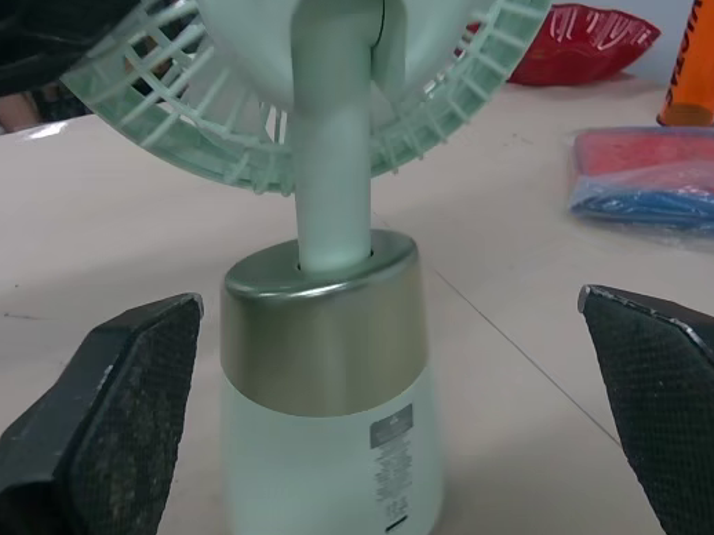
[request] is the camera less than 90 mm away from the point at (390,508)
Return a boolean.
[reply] false
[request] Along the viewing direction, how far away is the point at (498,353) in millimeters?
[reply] 272 mm
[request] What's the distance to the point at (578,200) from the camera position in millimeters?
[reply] 360 mm
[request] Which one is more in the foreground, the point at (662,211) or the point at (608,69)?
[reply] the point at (662,211)
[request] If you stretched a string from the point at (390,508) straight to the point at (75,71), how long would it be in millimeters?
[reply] 144 mm
